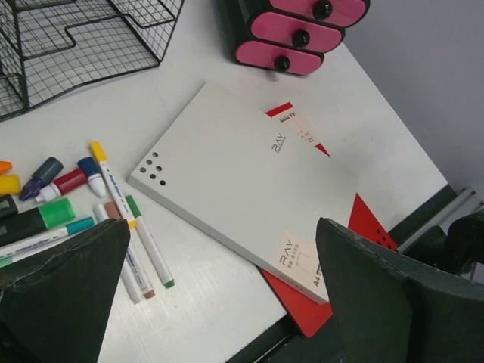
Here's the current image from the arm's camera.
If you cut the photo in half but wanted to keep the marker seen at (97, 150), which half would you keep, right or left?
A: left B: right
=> A: left
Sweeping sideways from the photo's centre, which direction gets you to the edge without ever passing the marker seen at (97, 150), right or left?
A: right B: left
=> A: right
